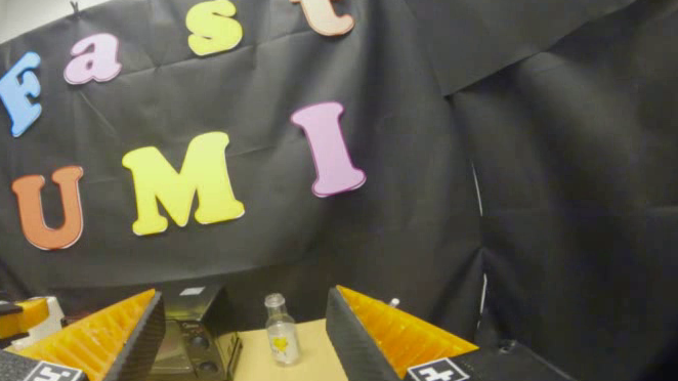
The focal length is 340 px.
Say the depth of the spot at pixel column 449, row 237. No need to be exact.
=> ~38 in.
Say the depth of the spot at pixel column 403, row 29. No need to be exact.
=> ~39 in.
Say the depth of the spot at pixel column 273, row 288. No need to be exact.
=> ~35 in.
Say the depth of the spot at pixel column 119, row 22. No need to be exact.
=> ~32 in.
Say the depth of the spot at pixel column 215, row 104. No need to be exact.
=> ~35 in.
